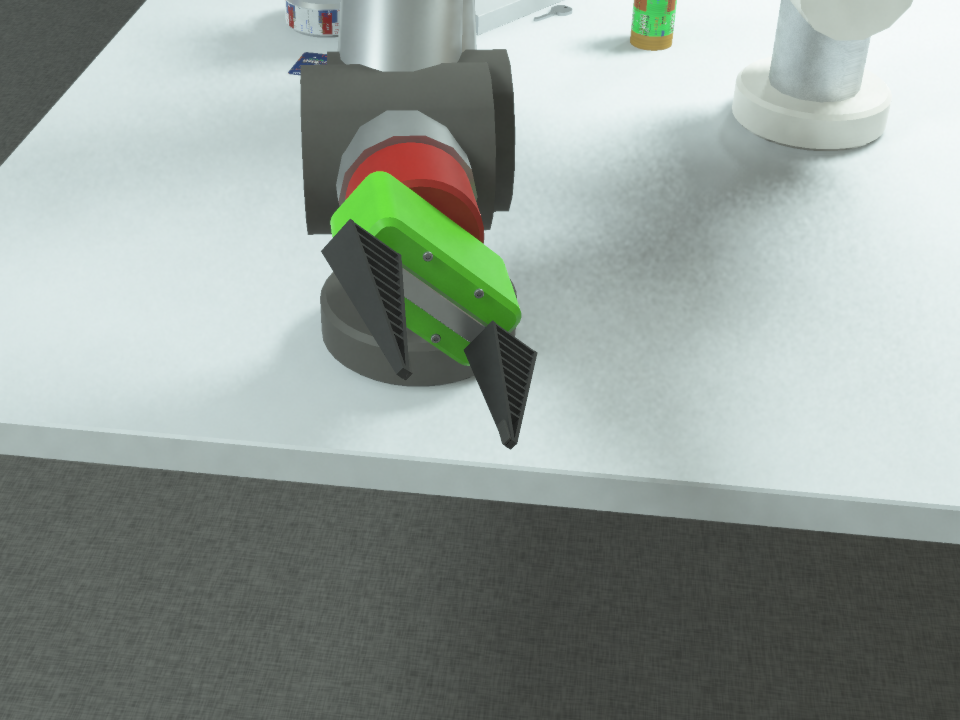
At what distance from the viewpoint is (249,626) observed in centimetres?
167.1

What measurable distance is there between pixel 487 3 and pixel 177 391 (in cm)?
68.1

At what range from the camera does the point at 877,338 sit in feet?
3.09

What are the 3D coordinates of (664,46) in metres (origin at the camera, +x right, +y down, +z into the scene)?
(0.186, -0.316, 1.354)

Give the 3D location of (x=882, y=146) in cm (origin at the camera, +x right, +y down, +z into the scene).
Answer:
(35.6, -18.9, 118.9)

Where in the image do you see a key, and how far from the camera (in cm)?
(556, 11), 142.5 cm

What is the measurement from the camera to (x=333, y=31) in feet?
4.44

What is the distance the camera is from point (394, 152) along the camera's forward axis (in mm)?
728

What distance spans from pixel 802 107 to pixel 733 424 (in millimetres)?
423

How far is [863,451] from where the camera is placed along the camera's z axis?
0.84m

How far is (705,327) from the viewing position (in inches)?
37.31

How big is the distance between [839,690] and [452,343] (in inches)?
43.54

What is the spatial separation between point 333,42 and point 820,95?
1.597ft

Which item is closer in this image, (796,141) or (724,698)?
(796,141)

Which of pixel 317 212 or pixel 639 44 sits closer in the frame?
pixel 317 212

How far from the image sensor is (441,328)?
2.219 feet

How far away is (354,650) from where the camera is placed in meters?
1.64

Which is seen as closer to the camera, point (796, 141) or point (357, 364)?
point (357, 364)
